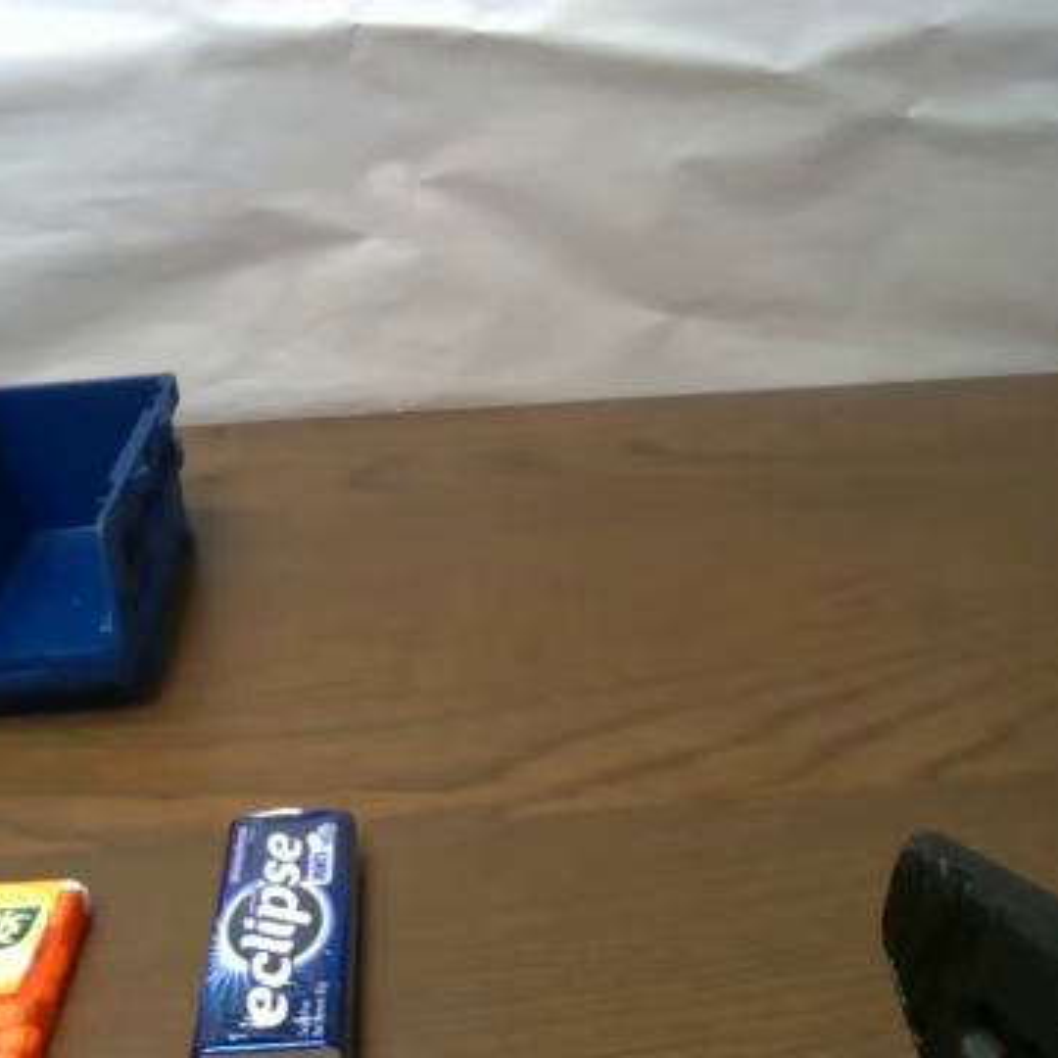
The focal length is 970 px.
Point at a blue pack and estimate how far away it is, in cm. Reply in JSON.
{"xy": [283, 941], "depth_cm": 25.8}
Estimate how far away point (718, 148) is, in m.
0.553
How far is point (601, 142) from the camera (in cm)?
54.7
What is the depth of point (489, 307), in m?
0.593
